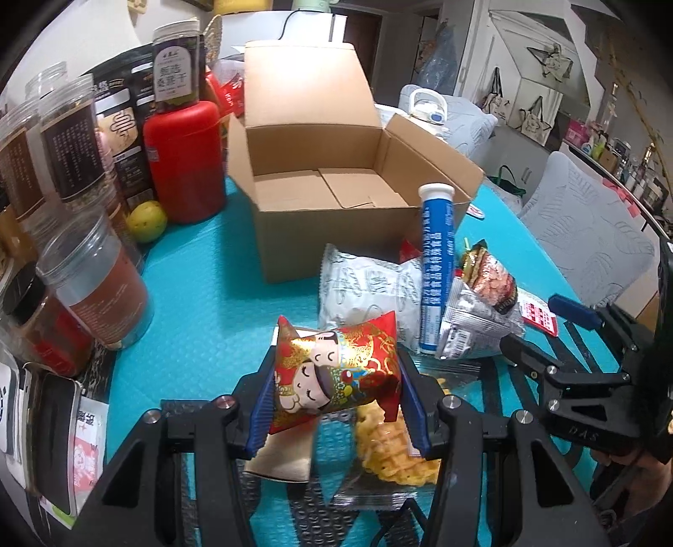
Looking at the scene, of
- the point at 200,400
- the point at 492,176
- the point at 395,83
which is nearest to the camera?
the point at 200,400

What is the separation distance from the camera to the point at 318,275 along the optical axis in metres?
0.265

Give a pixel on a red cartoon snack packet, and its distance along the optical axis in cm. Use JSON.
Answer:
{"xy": [337, 375], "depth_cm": 9.0}

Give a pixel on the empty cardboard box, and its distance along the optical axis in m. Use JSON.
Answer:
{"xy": [337, 168], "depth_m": 0.422}

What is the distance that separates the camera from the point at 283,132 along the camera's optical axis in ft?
1.119

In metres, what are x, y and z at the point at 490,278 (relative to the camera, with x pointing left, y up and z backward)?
(-0.150, 0.007, -0.218)

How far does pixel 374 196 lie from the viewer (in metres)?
0.380

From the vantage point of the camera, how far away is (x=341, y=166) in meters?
0.424

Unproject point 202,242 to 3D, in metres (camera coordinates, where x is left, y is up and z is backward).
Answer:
(0.161, 0.052, -0.282)

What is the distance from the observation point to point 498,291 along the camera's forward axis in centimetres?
21.5

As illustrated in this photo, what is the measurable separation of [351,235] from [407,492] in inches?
8.60

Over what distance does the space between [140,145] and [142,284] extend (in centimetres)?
20.8

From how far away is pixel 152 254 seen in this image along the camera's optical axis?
26.0 centimetres

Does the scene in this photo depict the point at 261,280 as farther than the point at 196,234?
No

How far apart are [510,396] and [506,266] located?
20.9 centimetres

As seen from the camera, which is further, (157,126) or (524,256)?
(524,256)

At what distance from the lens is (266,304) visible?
235 mm

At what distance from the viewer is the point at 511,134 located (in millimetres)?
1621

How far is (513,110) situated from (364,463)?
2.617 metres
